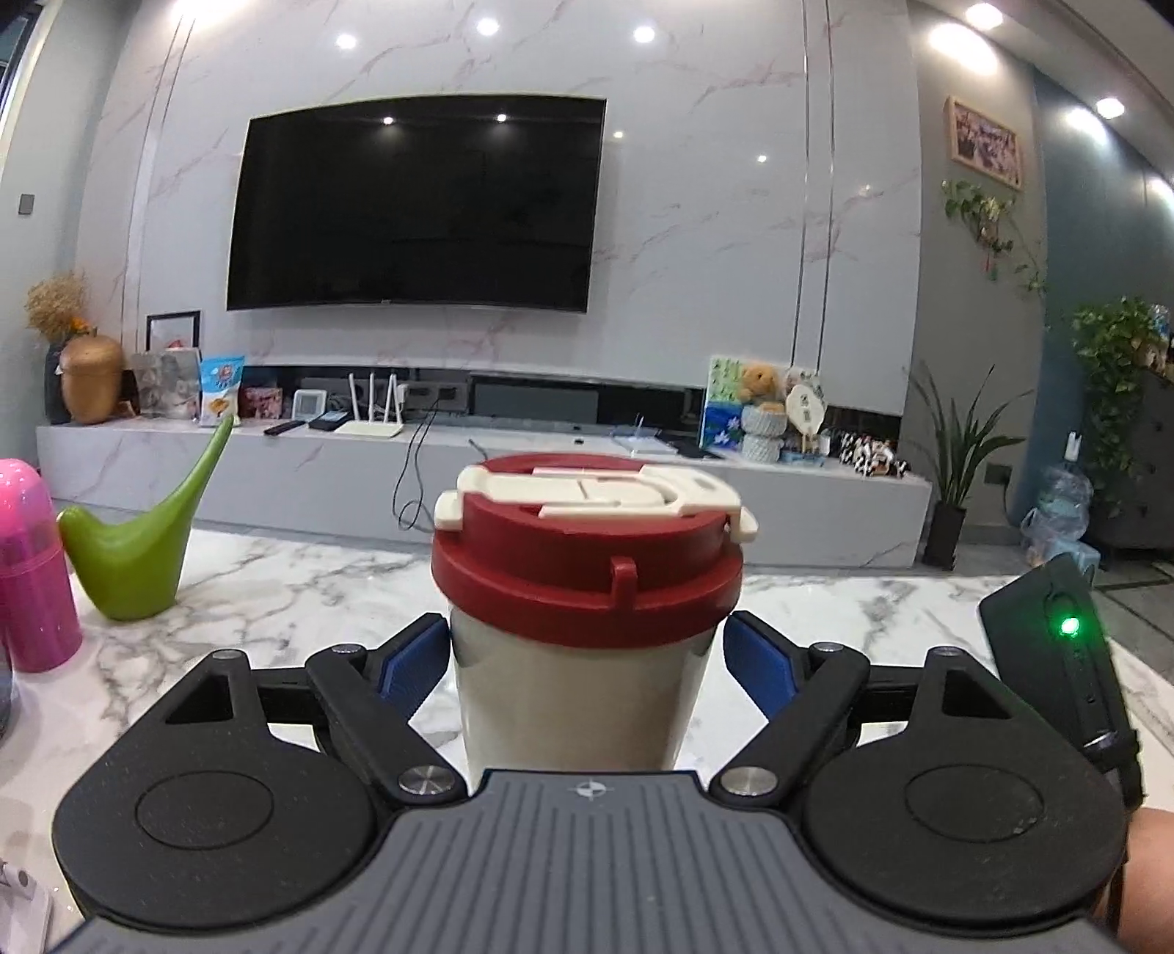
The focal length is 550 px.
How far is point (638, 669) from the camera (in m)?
0.107
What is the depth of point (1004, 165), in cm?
144.3
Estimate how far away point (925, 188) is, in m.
1.492
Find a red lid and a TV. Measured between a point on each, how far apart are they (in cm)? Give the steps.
Red lid: at (625, 581), depth ≈ 9.8 cm
TV: at (442, 200), depth ≈ 138.3 cm
Offset in the image plane ≈ 95.7 cm
Depth offset = 138.3 − 9.8 = 128.5 cm
Total distance = √(offset in the image plane² + depth offset²) = √(95.7² + 128.5²) = 160.2 cm
